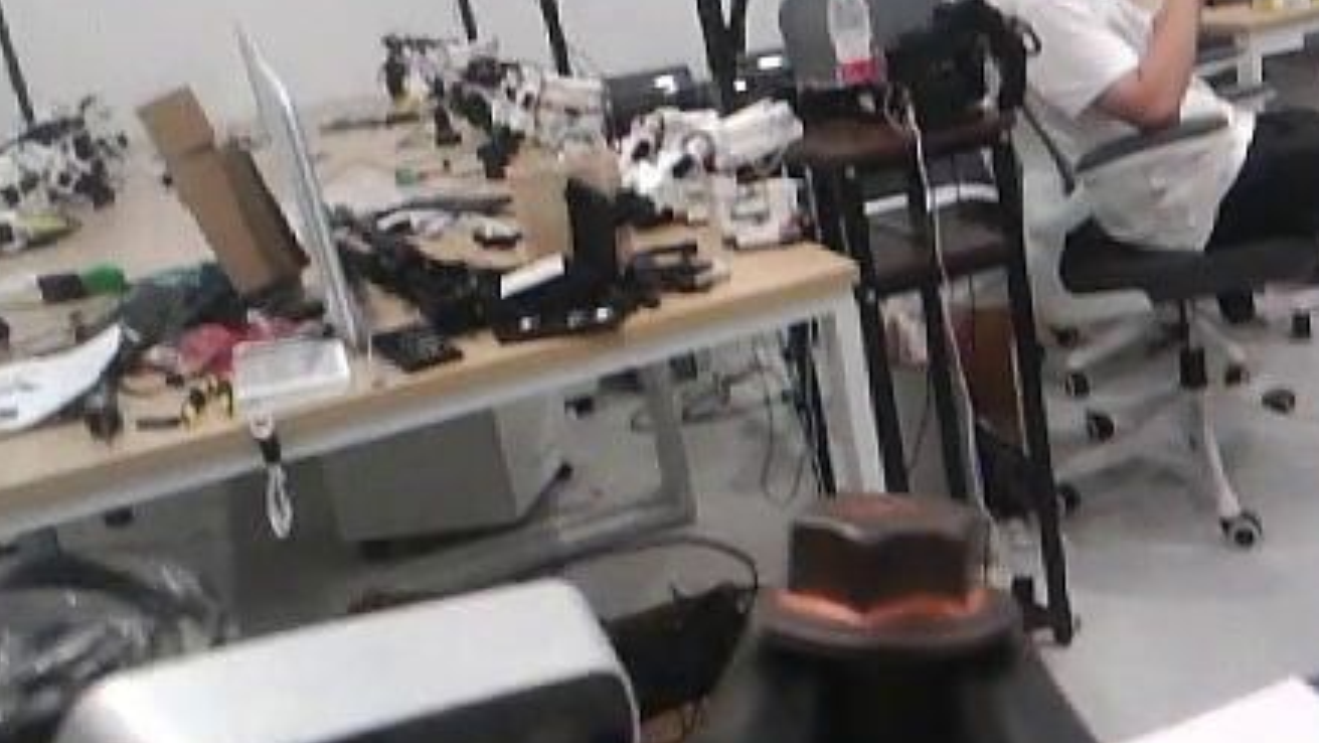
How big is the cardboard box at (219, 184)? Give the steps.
Actual span ≈ 28.5 cm
Opposite edges: (169, 95), (274, 281)
Apparent span = √((274 - 169)² + (281 - 95)²) = 214 px
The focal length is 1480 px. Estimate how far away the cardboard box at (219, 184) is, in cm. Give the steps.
Depth = focal length × actual span / apparent span = 1480 × 28.5 / 214 = 197.1 cm
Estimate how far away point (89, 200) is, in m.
3.224
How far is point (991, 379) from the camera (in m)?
2.769
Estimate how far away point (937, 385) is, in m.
2.558
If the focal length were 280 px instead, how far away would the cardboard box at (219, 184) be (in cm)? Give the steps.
Depth = focal length × actual span / apparent span = 280 × 28.5 / 214 = 37.3 cm
